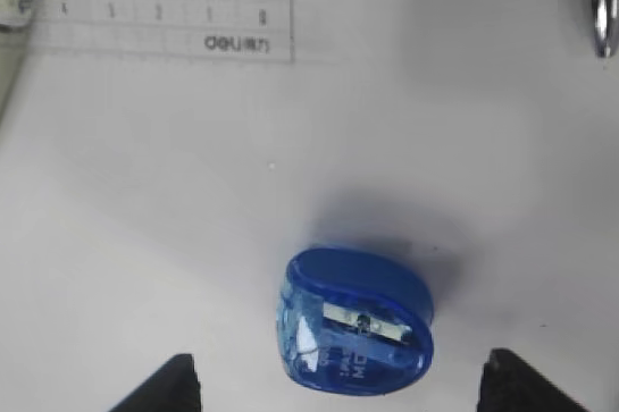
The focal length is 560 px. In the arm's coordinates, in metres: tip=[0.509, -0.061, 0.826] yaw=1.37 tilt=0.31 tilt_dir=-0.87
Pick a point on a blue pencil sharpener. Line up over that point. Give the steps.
Blue pencil sharpener: at (356, 311)
Spot straight below the gripper: (349, 313)
Error right in the picture: about 0.002 m
Error up in the picture: about 0.000 m
Picture right, in the arm's axes = (cos(yaw), sin(yaw)) = (cos(1.37), sin(1.37)) = (0.199, 0.980)
Picture up, in the arm's axes = (-sin(yaw), cos(yaw)) = (-0.980, 0.199)
Move = error right * picture right + error up * picture up = 0.002 * (0.199, 0.980) + 0.000 * (-0.980, 0.199) = (0.000, 0.002) m
Target = tip + move = (0.509, -0.061) + (0.000, 0.002) = (0.509, -0.059) m
Length of the move = sqrt(0.000^2 + 0.002^2) = 0.002 m
Lined up already (within 0.02 m)? 0.002 < 0.02, so yes
